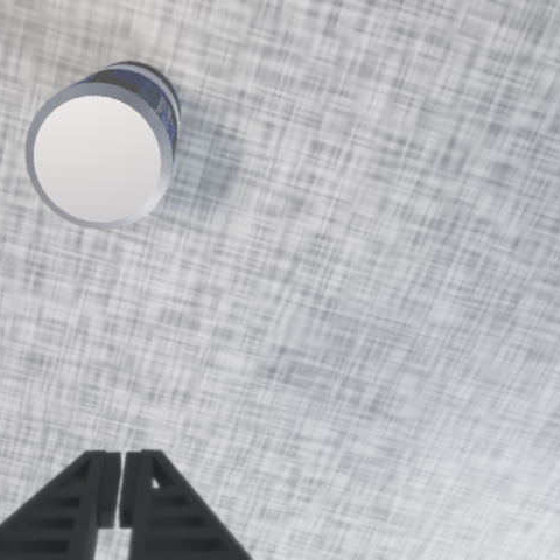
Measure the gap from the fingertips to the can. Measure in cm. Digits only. 14.9
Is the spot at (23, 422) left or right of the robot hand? left
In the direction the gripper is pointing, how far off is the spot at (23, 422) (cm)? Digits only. 28.2
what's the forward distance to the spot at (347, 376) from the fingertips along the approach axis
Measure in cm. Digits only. 27.8
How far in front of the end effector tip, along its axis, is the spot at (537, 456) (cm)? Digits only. 27.6
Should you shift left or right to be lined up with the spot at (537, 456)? right
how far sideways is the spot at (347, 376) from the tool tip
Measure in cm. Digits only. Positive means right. 11.1
